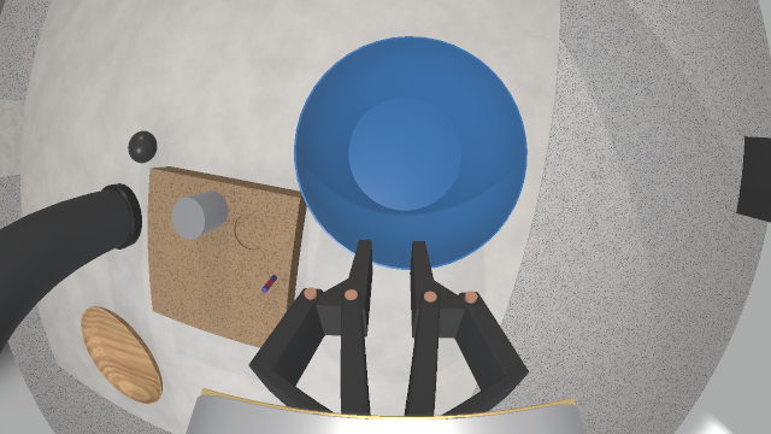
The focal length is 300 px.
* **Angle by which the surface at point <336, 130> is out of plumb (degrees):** 33
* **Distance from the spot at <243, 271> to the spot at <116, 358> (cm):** 41
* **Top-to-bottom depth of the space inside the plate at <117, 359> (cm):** 2
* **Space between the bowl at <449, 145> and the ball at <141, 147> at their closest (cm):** 21
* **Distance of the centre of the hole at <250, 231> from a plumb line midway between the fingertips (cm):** 13
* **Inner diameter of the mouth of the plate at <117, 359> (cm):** 19
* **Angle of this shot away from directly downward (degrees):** 11
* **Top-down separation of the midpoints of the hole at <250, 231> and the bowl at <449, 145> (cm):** 17
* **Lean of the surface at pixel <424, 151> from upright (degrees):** 90
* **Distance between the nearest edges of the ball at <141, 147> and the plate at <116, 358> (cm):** 25
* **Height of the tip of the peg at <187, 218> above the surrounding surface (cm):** 5
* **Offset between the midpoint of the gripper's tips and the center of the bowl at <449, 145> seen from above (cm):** 6
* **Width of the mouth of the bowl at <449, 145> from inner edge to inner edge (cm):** 19
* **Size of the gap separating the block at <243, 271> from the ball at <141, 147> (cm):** 2
